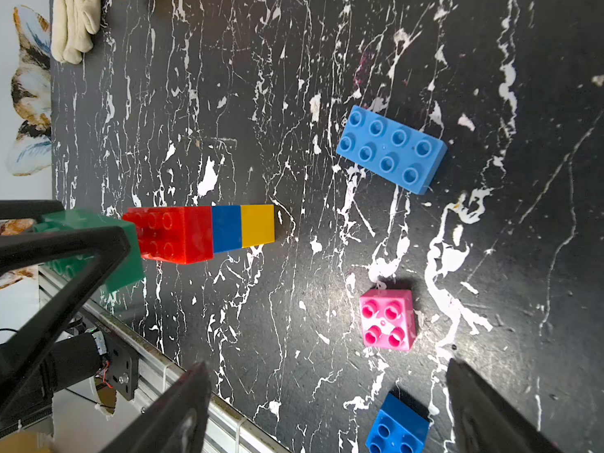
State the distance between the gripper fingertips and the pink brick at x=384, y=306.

8.9 centimetres away.

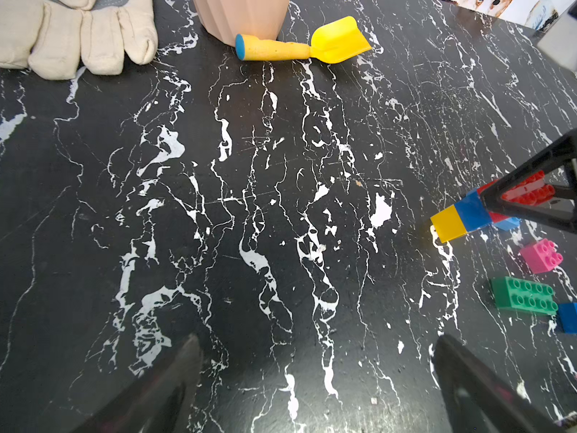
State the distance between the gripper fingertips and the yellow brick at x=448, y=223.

23.1 centimetres away.

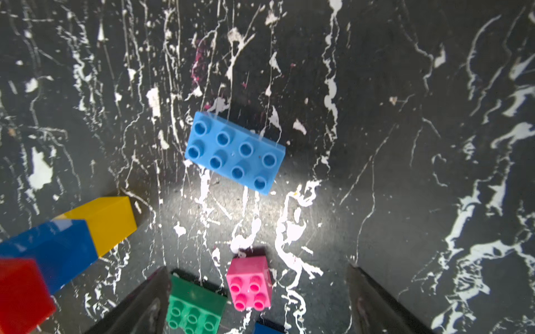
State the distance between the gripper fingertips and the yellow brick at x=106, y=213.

13.7 centimetres away.

